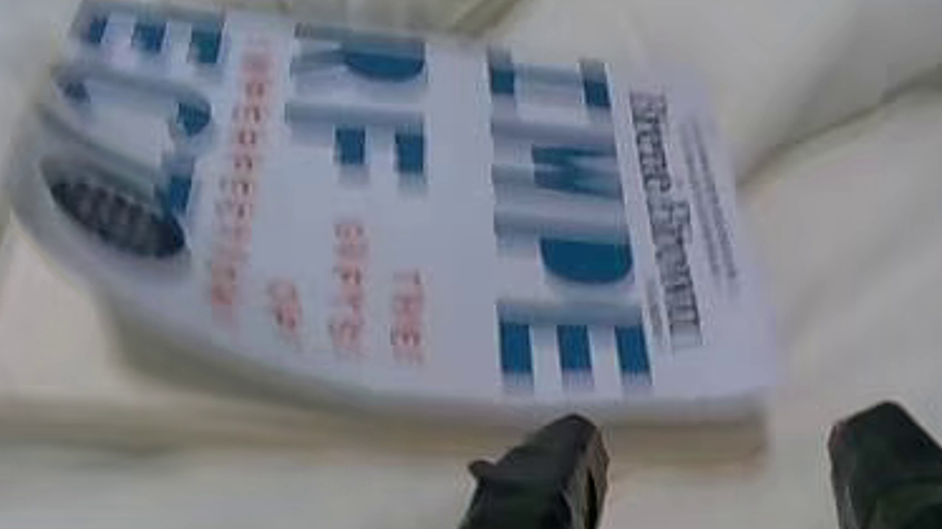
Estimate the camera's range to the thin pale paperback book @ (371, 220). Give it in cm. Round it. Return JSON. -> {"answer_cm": 28}
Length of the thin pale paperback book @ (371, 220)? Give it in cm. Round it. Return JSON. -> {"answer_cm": 20}
